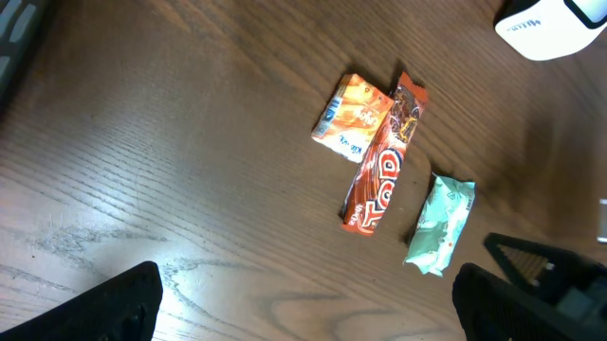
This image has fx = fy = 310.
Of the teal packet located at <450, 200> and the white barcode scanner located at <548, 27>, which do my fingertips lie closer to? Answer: teal packet
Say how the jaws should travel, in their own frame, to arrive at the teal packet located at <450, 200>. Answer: 17.6 cm to the right, 12.4 cm down, 25.0 cm forward
